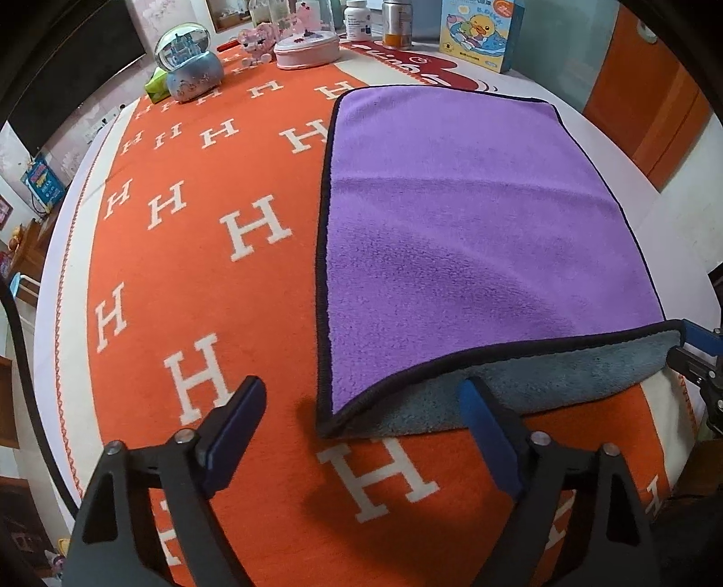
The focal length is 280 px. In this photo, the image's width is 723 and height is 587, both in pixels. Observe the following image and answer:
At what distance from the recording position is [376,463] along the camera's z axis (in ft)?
0.406

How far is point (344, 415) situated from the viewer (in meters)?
0.109

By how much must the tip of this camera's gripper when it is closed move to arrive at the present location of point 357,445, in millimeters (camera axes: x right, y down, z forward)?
(-1, 36, -3)

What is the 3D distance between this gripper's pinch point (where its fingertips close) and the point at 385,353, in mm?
19

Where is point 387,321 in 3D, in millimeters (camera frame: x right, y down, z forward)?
(15, 8, 146)

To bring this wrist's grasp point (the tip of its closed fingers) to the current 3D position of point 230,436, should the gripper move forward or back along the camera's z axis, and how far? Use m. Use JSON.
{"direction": "back", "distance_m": 0.054}

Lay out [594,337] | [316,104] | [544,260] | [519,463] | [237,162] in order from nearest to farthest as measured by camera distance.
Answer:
[519,463], [594,337], [544,260], [237,162], [316,104]

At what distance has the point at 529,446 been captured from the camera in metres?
0.064

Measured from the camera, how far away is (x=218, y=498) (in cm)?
11.6

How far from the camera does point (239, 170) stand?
0.209 m

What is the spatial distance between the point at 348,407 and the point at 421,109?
10.76 inches

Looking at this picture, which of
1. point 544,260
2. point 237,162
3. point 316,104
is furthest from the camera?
point 316,104

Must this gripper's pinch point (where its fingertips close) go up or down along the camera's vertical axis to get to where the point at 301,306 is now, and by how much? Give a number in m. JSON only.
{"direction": "up", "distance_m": 0.035}

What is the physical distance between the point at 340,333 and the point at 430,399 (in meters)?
0.058

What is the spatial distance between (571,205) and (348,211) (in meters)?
0.190

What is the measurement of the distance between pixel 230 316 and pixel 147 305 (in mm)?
82

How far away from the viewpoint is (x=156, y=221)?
0.197m

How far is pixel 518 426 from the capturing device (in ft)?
0.241

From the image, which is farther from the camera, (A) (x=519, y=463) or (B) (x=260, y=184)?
(B) (x=260, y=184)

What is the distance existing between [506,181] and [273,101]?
10.99 inches

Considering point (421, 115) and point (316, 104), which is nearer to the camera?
point (421, 115)

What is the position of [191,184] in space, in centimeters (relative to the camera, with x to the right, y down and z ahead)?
(-15.8, -11.4, 21.0)

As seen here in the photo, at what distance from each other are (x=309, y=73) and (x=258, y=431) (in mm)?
433

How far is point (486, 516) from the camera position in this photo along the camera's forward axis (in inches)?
4.20

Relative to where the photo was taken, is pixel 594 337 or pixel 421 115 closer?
pixel 594 337

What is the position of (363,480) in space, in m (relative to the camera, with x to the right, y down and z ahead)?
(0.002, 0.088, 0.120)

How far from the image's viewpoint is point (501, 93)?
0.866ft
